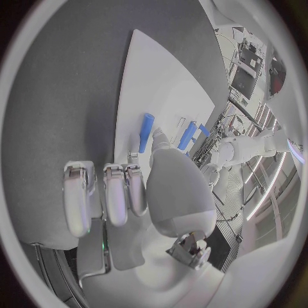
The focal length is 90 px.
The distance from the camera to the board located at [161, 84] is 10.0 cm.
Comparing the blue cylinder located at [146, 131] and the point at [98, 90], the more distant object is the blue cylinder located at [146, 131].
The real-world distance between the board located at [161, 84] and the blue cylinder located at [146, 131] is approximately 5.6 cm.
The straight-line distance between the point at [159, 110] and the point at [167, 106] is 1.7 cm.
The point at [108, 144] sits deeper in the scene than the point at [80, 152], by 2.4 cm.
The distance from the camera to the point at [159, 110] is 12.6 cm.
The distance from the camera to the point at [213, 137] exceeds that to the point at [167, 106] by 51.4 cm.
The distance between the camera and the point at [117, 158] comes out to 13.2 cm.
